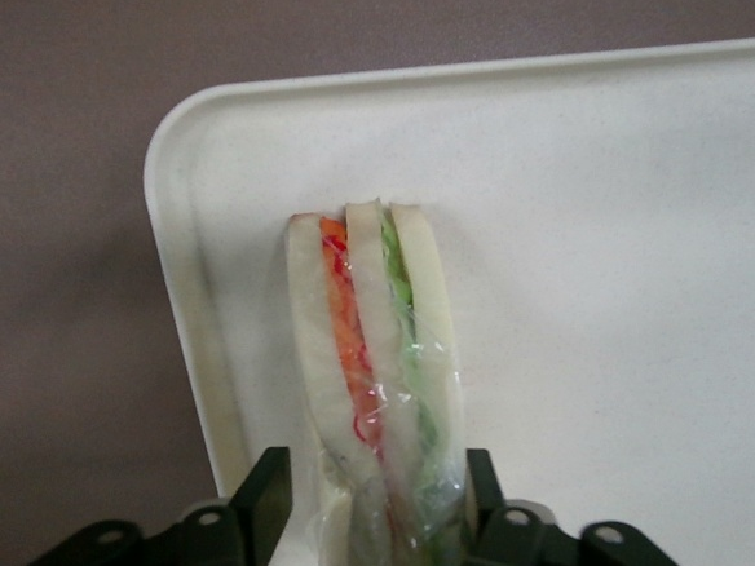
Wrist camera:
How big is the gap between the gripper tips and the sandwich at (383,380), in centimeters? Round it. 4
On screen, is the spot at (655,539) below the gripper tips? yes
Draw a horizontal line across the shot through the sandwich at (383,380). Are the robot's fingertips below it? yes
